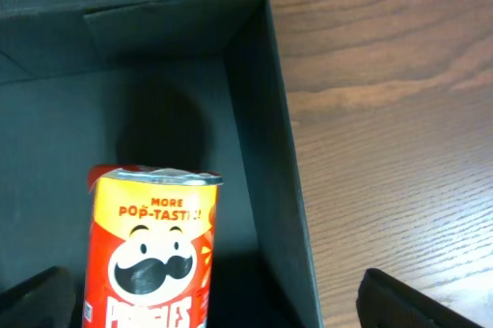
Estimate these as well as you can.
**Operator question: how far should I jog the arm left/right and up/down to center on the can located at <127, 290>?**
3.2 cm left, then 2.1 cm down

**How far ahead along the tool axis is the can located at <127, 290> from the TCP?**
1.7 cm

